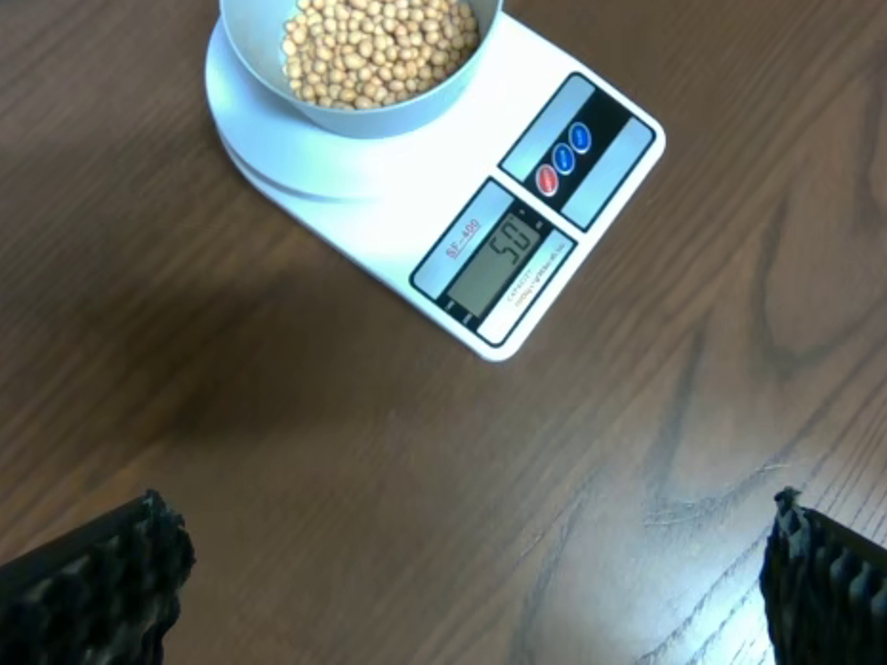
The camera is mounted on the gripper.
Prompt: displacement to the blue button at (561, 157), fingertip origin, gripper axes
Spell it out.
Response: Four centimetres right, one centimetre up, twenty-five centimetres forward.

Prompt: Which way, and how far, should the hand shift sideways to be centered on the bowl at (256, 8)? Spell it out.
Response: Ten centimetres left.

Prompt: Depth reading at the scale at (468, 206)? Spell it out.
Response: Thirty centimetres.

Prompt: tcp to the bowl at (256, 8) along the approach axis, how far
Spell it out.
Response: Twenty-three centimetres.

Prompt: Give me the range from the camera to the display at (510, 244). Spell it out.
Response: Thirty centimetres.

